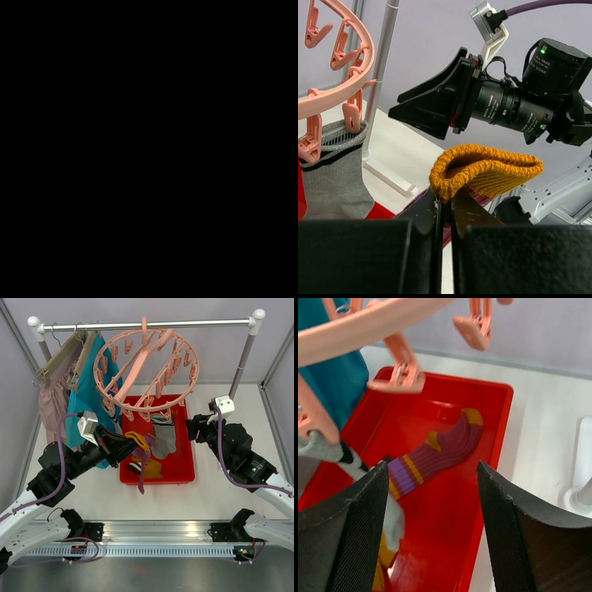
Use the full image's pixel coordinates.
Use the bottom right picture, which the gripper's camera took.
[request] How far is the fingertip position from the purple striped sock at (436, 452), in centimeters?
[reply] The separation between the fingertips and the purple striped sock at (436, 452) measures 36.2 centimetres.
